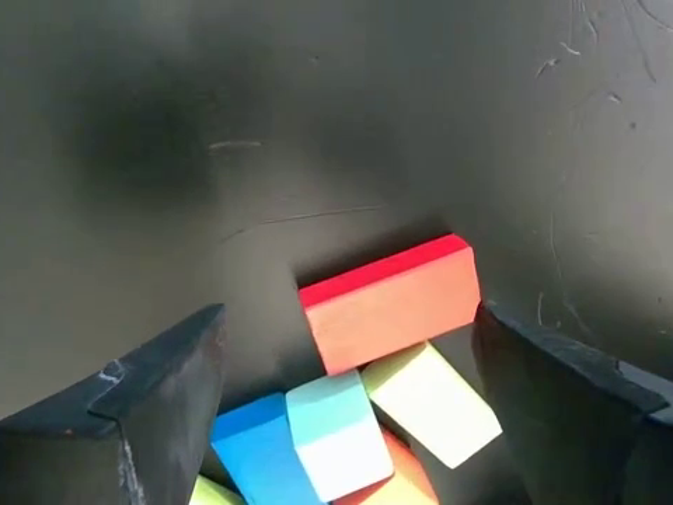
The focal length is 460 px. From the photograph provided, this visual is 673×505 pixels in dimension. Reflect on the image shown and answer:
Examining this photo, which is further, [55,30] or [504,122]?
[504,122]

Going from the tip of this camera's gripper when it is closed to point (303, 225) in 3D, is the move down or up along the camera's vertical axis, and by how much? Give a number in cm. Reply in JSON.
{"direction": "up", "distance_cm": 2.8}

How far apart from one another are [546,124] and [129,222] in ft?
0.470

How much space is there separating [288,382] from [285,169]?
0.277 ft

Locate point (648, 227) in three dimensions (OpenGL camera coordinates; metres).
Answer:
(0.127, 0.010, -0.191)

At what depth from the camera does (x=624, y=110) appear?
6.55 inches

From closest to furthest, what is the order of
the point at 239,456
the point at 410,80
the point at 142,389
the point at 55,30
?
the point at 142,389, the point at 55,30, the point at 410,80, the point at 239,456

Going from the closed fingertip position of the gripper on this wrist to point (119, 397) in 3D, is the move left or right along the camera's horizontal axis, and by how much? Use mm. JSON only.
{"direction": "left", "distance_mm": 37}

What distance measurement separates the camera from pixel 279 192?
149 millimetres

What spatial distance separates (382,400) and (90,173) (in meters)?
0.125

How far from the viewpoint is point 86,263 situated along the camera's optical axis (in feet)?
0.474

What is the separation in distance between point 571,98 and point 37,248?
183 mm

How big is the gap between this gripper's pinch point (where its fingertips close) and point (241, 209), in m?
0.063

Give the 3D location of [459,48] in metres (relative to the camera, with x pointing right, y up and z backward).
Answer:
(0.038, 0.064, -0.144)

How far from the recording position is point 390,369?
0.171 m

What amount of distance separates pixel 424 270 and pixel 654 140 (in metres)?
0.103

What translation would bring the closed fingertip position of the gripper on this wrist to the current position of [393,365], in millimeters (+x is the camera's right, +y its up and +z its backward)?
(14, -23, -63)

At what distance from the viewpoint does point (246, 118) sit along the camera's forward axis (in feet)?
0.452

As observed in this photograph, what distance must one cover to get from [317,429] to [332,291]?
0.049m

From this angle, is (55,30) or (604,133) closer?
(55,30)

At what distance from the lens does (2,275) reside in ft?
0.460

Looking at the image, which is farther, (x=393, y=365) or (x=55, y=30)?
(x=393, y=365)

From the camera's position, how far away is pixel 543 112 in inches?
6.28

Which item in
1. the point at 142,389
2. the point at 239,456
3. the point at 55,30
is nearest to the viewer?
the point at 142,389

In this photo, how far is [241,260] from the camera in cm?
15.6

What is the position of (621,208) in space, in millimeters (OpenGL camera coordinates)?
(112, 17, -183)

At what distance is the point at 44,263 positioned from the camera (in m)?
0.142
